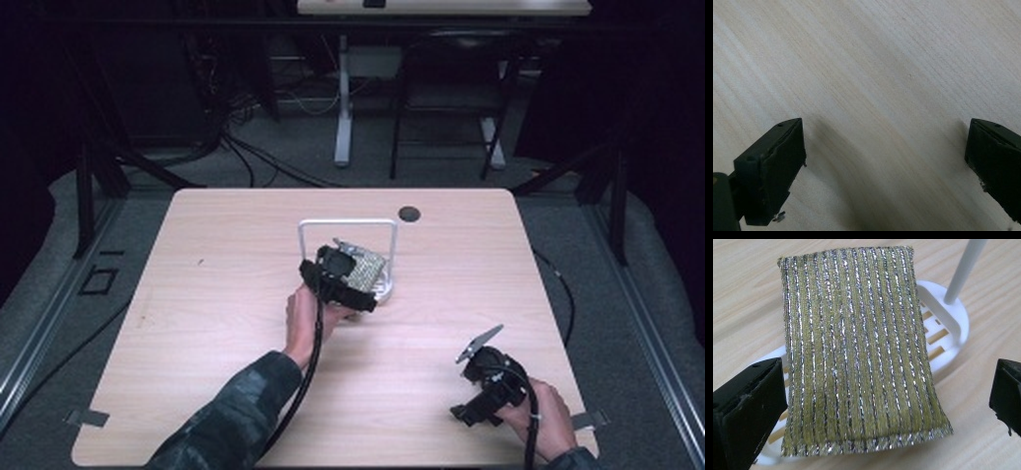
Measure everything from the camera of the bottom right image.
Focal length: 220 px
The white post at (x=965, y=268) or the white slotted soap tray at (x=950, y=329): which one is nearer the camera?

The white post, it seems.

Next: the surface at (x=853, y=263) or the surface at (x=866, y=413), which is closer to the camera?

It's the surface at (x=866, y=413).

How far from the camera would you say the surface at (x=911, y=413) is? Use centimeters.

About 11.6 cm from the camera.

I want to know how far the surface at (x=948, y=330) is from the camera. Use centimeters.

Looks like 14.9 cm.

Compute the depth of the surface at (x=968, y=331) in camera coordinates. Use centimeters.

The camera is 13.6 cm from the surface at (x=968, y=331).

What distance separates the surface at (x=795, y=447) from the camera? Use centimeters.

Roughly 11.2 cm from the viewpoint.

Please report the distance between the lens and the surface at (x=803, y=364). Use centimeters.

12.3 cm.

